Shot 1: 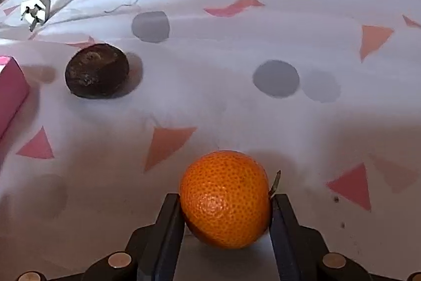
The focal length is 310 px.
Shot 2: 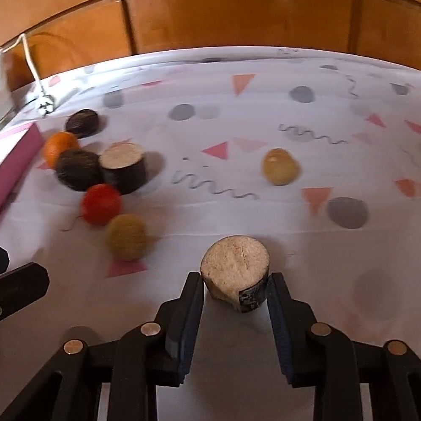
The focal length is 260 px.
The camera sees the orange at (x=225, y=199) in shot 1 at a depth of 103 millimetres.
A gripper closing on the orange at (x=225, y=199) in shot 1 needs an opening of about 34 millimetres.
